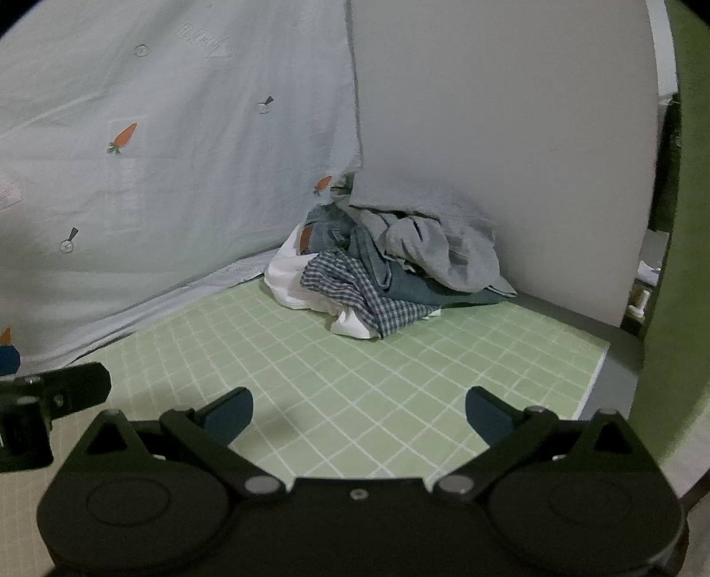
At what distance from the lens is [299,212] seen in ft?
2.549

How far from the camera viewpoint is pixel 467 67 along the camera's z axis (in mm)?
477

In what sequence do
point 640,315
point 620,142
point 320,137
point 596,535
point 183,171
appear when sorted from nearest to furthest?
point 596,535
point 620,142
point 640,315
point 183,171
point 320,137

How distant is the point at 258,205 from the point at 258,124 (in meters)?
0.180

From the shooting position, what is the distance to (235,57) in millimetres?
494

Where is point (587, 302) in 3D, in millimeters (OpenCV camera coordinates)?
(390, -3, 490)

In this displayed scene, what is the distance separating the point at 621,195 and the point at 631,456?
50.5cm

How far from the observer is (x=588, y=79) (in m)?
0.331

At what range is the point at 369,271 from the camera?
1.665ft

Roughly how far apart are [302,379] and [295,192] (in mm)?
485

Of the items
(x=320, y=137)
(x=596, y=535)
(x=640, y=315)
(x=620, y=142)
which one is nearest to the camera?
(x=596, y=535)

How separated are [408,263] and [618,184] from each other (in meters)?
0.363

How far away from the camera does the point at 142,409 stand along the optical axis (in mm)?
373

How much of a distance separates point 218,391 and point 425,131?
608 millimetres

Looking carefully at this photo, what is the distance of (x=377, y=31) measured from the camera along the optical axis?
0.567m

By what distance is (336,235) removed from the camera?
0.607 meters

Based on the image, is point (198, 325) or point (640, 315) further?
point (198, 325)

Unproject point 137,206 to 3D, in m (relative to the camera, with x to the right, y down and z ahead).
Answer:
(-0.408, -0.175, 0.477)

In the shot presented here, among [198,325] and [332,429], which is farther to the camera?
[198,325]

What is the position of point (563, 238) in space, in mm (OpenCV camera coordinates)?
(337, -111, 486)

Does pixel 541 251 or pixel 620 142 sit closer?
pixel 620 142

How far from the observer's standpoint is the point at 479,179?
1.872 ft

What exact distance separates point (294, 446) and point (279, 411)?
5.9 cm
